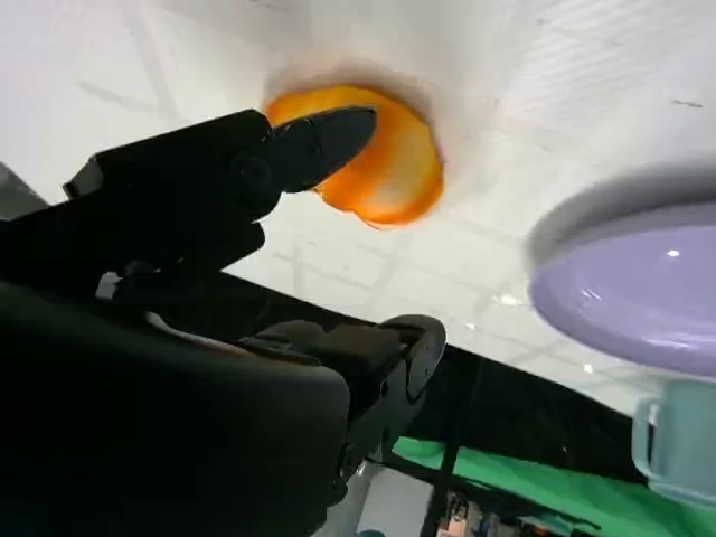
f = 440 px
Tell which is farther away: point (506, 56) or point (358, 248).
point (358, 248)
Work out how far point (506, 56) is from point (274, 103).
11.8cm
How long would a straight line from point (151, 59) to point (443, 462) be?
87.9cm
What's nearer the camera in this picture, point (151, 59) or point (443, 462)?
point (151, 59)
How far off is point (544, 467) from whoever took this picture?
83.9cm
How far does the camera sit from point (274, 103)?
22.7cm
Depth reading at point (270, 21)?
18.4cm
